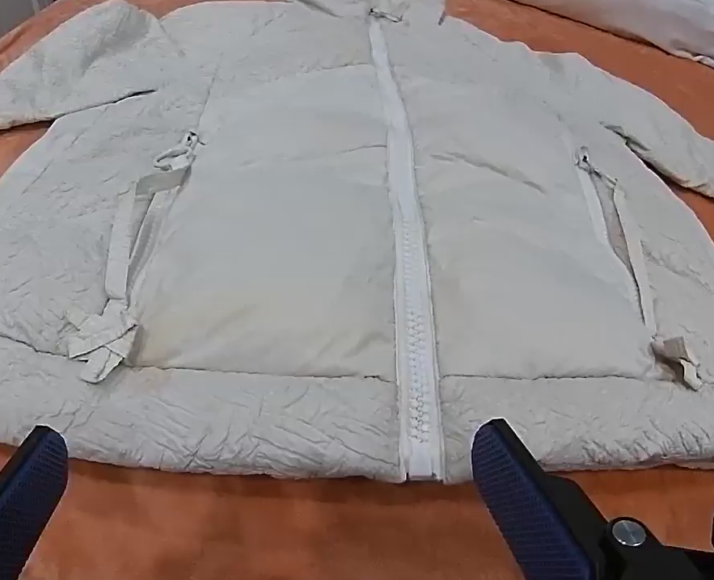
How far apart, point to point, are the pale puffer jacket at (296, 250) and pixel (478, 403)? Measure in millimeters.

114 millimeters

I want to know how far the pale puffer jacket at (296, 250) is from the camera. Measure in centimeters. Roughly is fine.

25 centimeters

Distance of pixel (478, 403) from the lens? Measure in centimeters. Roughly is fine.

20 centimeters

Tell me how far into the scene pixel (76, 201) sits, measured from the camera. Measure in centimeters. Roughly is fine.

27 centimeters

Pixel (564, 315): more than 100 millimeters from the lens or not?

yep

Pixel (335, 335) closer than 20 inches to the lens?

yep

